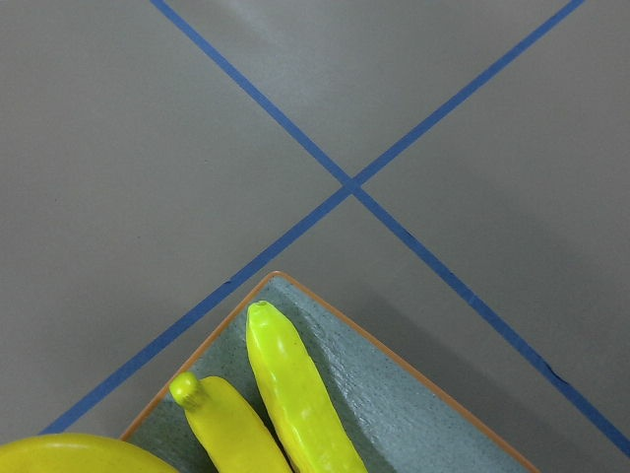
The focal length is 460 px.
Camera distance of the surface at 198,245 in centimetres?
37.9
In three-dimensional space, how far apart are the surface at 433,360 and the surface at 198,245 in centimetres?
20.9
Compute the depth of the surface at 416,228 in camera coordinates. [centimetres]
39.1
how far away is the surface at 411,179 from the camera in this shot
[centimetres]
40.8
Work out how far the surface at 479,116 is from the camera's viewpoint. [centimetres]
43.5
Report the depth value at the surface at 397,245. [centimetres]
38.4
